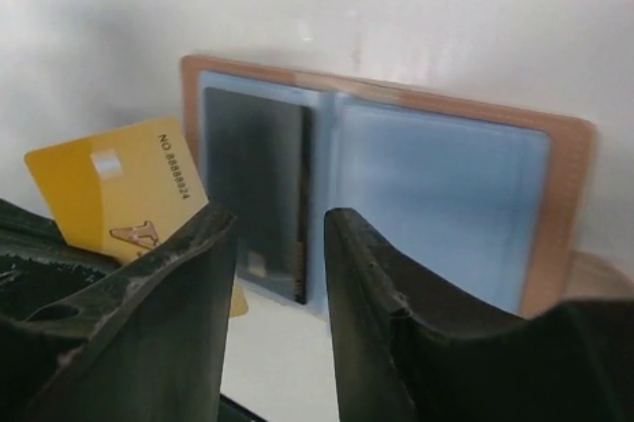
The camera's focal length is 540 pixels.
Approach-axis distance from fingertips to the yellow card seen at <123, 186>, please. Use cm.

2.6 cm.

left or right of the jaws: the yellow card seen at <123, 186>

Left.

